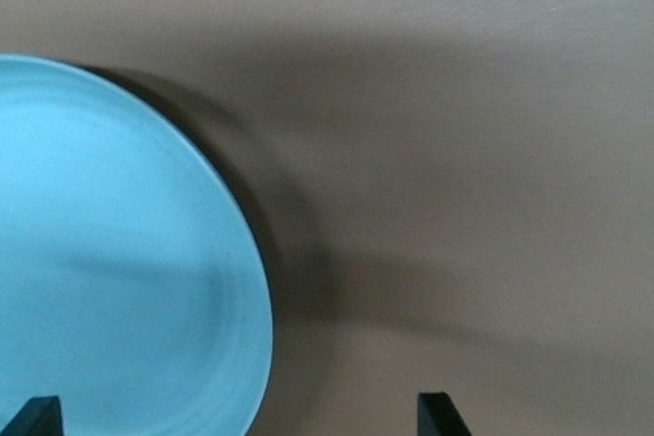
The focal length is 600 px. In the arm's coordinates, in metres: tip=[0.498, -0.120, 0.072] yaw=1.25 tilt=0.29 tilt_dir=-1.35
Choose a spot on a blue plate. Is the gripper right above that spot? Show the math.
Blue plate: pixel (38, 239)
Spot straight below the gripper: (305, 279)
Gap right in the picture ≈ -0.118 m
Gap up in the picture ≈ 0.009 m
Picture right, in the arm's axes = (cos(yaw), sin(yaw)) = (cos(1.25), sin(1.25)) = (0.315, 0.949)
Picture up, in the arm's axes = (-sin(yaw), cos(yaw)) = (-0.949, 0.315)
Move = gap right × picture right + gap up × picture up = -0.118 × (0.315, 0.949) + 0.009 × (-0.949, 0.315) = (-0.046, -0.109) m
Goal = tip + move = (0.498, -0.120) + (-0.046, -0.109) = (0.452, -0.229) m
Length of the move = √((-0.046)² + (-0.109)²) = 0.118 m
Lined up (within 0.02 m)? 0.118 ≥ 0.02, so no
